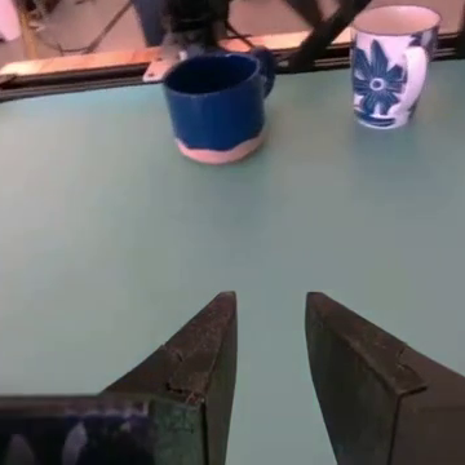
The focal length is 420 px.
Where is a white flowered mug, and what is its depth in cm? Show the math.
Position in the image: (394, 27)
Endpoints: (351, 63), (427, 69)
Apparent size = sqrt((427 - 351)^2 + (69 - 63)^2) = 76 px
Real size ≈ 7.6 cm
Depth = focal length * real size / apparent size = 420 * 7.6 / 76 = 42.0 cm
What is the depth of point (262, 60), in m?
0.493
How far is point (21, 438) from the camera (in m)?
0.035
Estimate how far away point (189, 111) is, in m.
0.422
